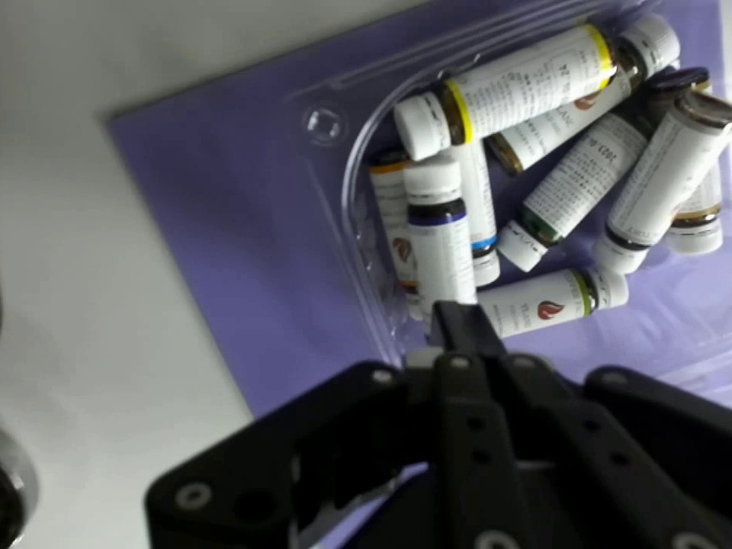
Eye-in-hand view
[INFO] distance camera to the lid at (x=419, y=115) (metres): 0.20
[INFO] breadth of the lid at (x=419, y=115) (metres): 0.02
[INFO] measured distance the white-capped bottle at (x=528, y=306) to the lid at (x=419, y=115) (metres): 0.11
